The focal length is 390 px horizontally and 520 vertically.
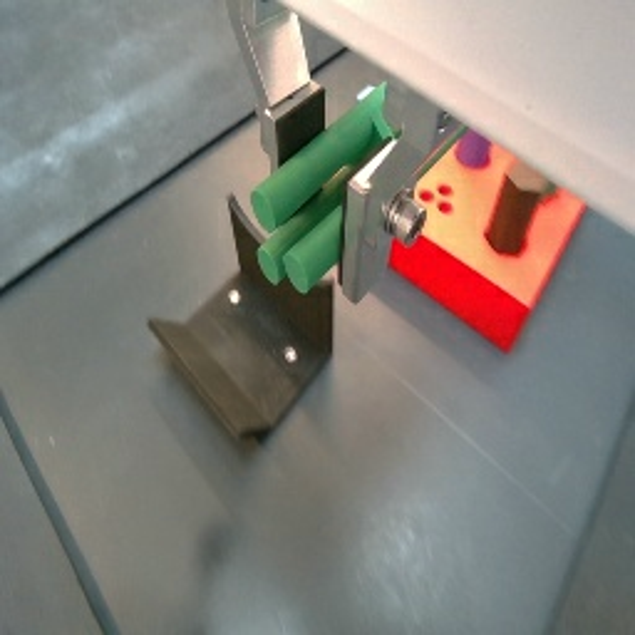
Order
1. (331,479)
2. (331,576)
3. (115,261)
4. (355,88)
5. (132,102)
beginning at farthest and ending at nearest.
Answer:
1. (355,88)
2. (132,102)
3. (115,261)
4. (331,479)
5. (331,576)

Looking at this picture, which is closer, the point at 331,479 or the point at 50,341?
the point at 331,479

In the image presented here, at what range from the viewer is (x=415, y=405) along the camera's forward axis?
32.3 cm

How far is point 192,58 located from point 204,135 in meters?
0.078

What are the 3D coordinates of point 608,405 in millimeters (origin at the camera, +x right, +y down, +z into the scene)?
(247, 55, 316)

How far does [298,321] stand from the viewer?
351 mm

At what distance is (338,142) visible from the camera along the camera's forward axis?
13.9cm

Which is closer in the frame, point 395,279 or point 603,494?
point 603,494

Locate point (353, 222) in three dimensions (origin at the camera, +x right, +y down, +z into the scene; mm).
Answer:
(13, -22, 119)

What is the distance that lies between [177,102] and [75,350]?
26.8 cm

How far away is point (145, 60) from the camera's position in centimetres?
47.6

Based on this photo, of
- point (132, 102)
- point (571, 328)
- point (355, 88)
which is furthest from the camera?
point (355, 88)

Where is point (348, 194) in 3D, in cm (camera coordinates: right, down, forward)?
(1.2, -2.8, 11.7)

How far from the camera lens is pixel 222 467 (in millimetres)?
303

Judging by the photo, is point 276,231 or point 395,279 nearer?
point 276,231

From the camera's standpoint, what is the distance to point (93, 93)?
445 millimetres

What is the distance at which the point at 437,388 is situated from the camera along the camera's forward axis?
330 millimetres

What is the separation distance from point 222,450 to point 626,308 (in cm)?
38.4

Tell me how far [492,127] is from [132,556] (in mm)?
301

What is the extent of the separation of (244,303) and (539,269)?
261 millimetres

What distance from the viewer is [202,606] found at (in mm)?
257

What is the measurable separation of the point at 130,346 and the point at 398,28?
0.347 metres

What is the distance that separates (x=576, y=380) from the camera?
0.328 meters
